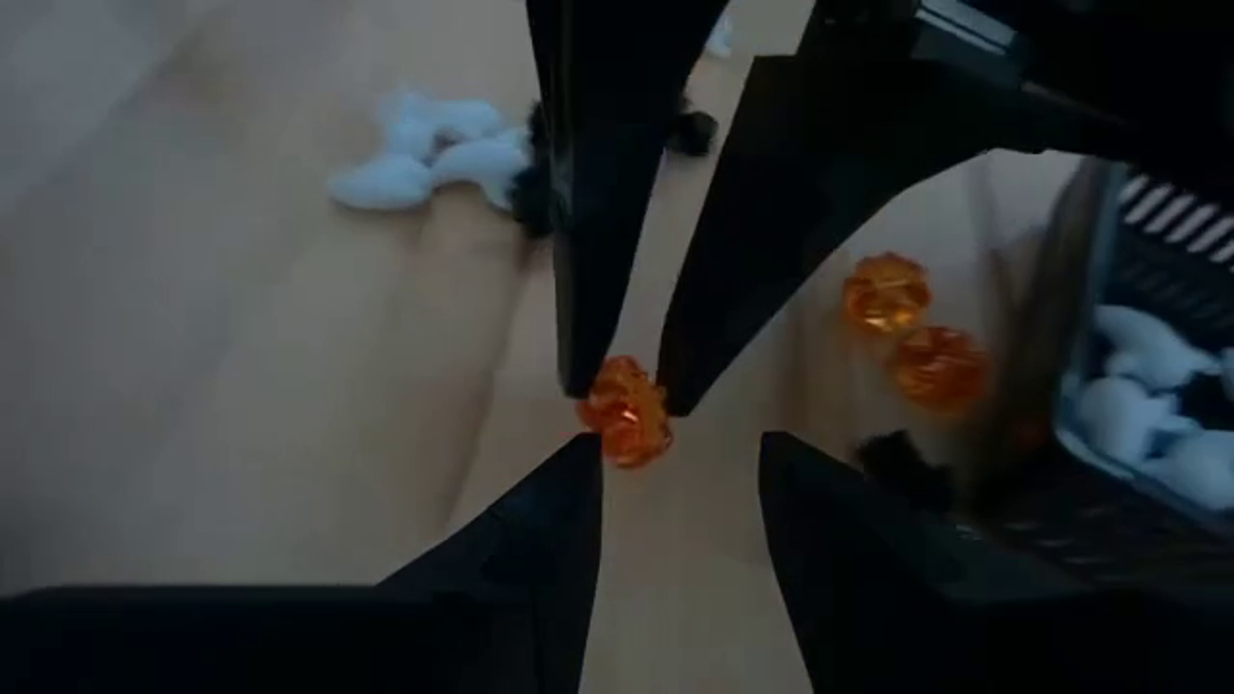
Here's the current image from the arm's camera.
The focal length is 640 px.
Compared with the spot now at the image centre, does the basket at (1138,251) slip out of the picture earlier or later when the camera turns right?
later
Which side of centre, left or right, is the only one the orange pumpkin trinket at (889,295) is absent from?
left
